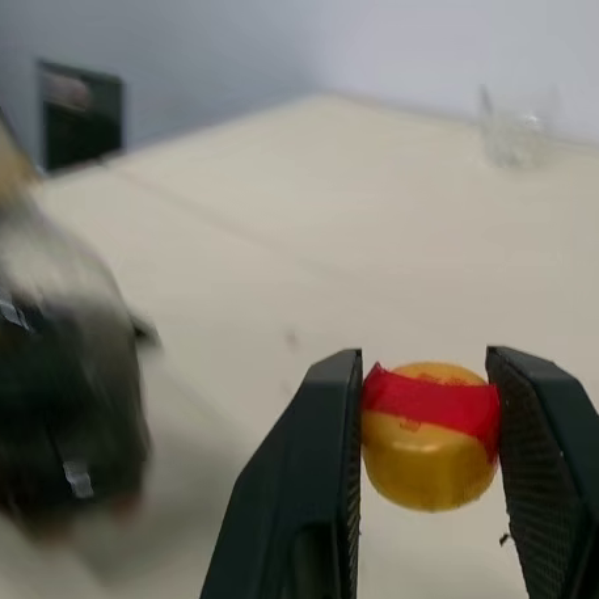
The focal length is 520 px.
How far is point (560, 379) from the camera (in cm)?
7.8
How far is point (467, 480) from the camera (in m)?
0.08
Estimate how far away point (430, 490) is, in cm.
8.1
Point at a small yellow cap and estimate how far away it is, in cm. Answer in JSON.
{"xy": [430, 439], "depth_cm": 8.0}
